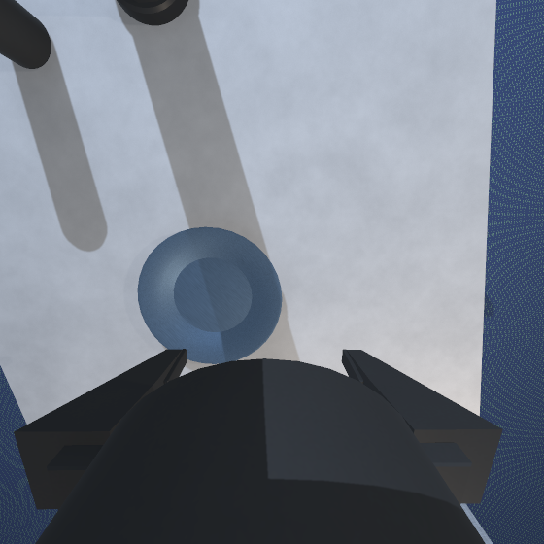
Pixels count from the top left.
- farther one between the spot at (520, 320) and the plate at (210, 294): the spot at (520, 320)
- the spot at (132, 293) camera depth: 35 centimeters
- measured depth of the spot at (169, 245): 31 centimeters
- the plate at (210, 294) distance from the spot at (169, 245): 8 centimeters
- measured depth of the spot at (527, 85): 105 centimeters
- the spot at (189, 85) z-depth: 29 centimeters
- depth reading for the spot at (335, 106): 29 centimeters
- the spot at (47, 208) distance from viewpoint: 32 centimeters
